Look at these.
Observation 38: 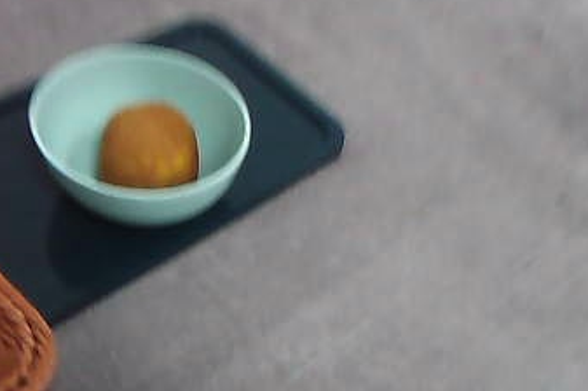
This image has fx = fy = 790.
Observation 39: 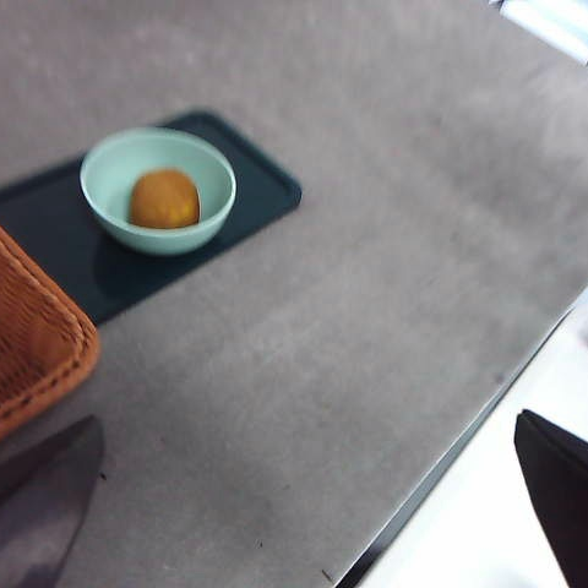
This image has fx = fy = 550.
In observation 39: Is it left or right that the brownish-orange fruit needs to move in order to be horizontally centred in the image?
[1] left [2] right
2
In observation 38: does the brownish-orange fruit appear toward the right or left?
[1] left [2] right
1
